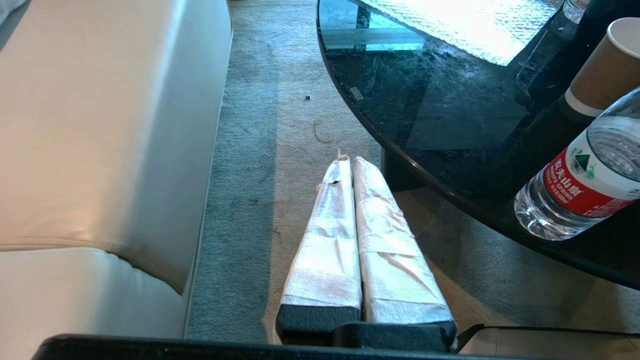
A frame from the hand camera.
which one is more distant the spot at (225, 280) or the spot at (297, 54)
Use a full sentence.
Of the spot at (225, 280) and the spot at (297, 54), the camera is farther from the spot at (297, 54).
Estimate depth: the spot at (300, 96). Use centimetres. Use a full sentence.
The camera sees the spot at (300, 96) at a depth of 106.8cm.
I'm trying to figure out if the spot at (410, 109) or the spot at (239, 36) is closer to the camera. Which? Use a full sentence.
Between the spot at (410, 109) and the spot at (239, 36), the one that comes first in depth is the spot at (410, 109).
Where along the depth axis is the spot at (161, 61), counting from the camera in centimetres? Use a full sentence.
The scene depth at the spot at (161, 61) is 50.2cm.
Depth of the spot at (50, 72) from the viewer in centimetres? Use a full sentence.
The camera sees the spot at (50, 72) at a depth of 46.6cm.
